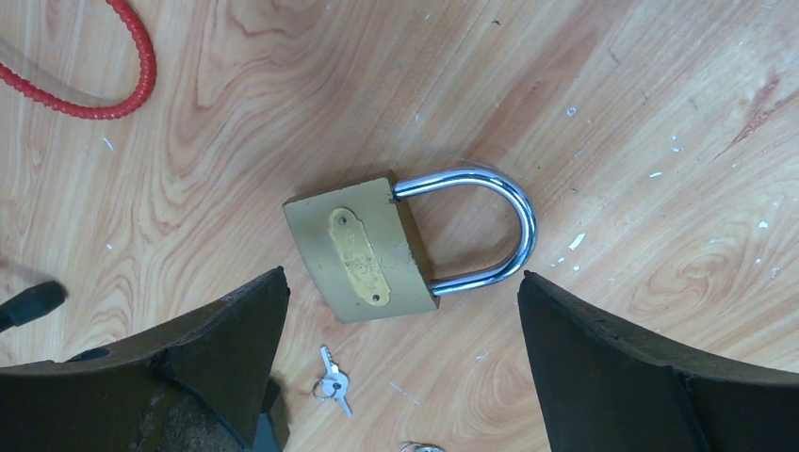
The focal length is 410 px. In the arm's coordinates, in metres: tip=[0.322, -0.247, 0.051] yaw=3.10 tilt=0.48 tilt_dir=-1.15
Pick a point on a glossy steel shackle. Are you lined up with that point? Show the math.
Glossy steel shackle: pixel (459, 176)
Where the gripper would land: (415, 247)
Offset right in the image ~ 0.015 m
Offset up in the image ~ 0.031 m
Image right, in the arm's axes = (cos(yaw), sin(yaw)) = (cos(3.10), sin(3.10)) = (-0.999, 0.042)
Image up, in the arm's axes = (-sin(yaw), cos(yaw)) = (-0.042, -0.999)
Move = offset right * image right + offset up * image up = 0.015 * (-0.999, 0.042) + 0.031 * (-0.042, -0.999) = (-0.016, -0.030) m
Goal = tip + move = (0.322, -0.247) + (-0.016, -0.030) = (0.306, -0.277) m
Distance to move = sqrt((-0.016)**2 + (-0.030)**2) = 0.034 m
Lined up (within 0.02 m)? 0.034 >= 0.02, so no
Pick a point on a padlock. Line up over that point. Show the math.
Padlock: pixel (353, 228)
Where the gripper would land: (415, 247)
Offset right in the image ~ -0.026 m
Offset up in the image ~ 0.007 m
Image right, in the arm's axes = (cos(yaw), sin(yaw)) = (cos(3.10), sin(3.10)) = (-0.999, 0.042)
Image up, in the arm's axes = (-sin(yaw), cos(yaw)) = (-0.042, -0.999)
Move = offset right * image right + offset up * image up = -0.026 * (-0.999, 0.042) + 0.007 * (-0.042, -0.999) = (0.026, -0.008) m
Goal = tip + move = (0.322, -0.247) + (0.026, -0.008) = (0.348, -0.255) m
Distance to move = sqrt(0.026**2 + (-0.008)**2) = 0.027 m
Already lined up (within 0.02 m)? 0.027 >= 0.02, so no
